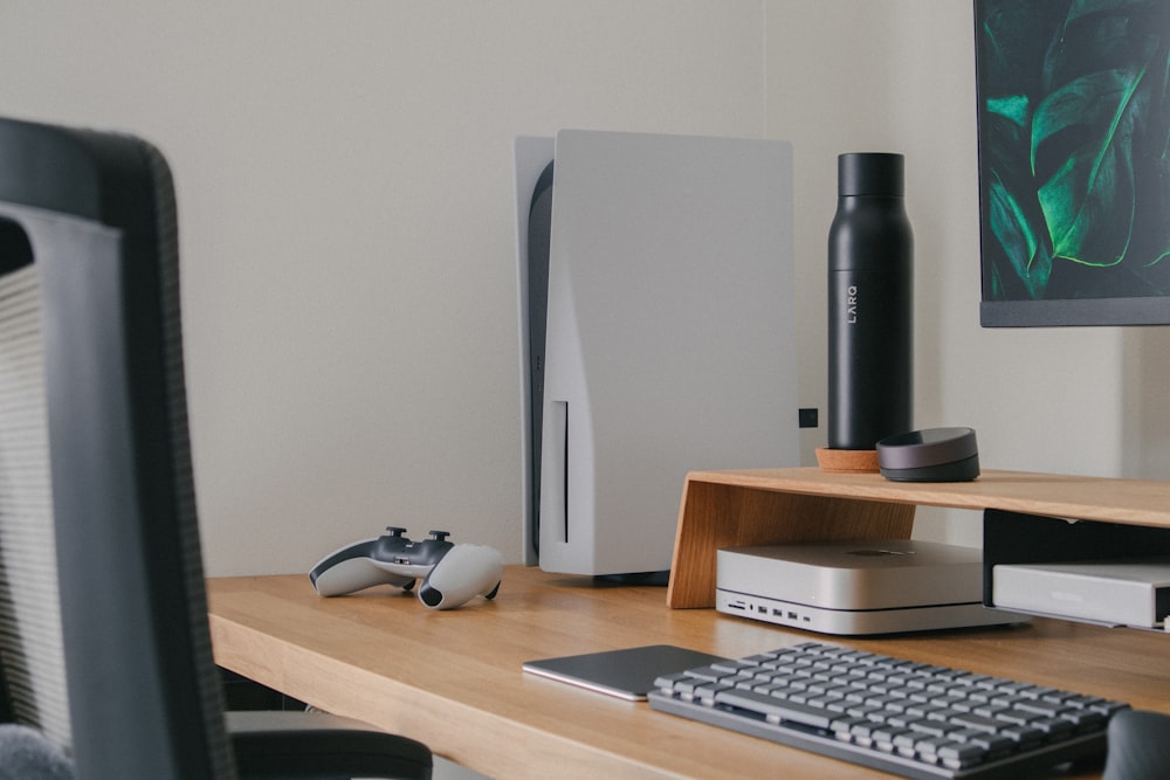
Operator: Out of the white game controller @ (412, 565) and the black water bottle @ (868, 303), which has the greater longest dimension?
Robot: Going with the black water bottle.
Operator: Measure longest side of the white device on shelf @ (649, 337).
Robot: Maybe 1.3 feet.
Operator: Would a 0.1 feet slot accommodate the black water bottle @ (868, 303) widthwise?
Robot: no
Operator: What distance is there between the white device on shelf @ (649, 337) and the white game controller @ (412, 565)?
Robot: Around 1.0 feet.
Operator: Now find how far the black water bottle @ (868, 303) is from the keyboard key @ (776, 708).
Robot: Around 1.9 feet.
